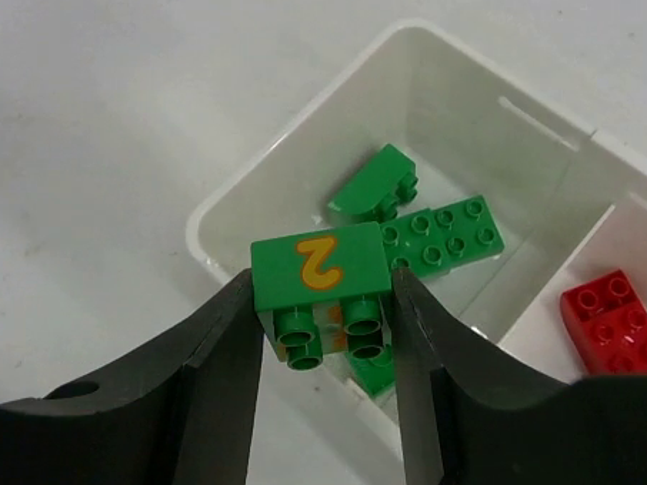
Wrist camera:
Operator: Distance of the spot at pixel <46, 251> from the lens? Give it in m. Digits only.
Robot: 0.333
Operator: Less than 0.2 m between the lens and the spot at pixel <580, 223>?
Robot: no
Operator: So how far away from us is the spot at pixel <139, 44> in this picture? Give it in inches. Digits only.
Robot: 14.7
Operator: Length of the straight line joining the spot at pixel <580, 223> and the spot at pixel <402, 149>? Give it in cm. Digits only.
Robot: 10.5
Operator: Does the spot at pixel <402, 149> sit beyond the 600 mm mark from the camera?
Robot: no
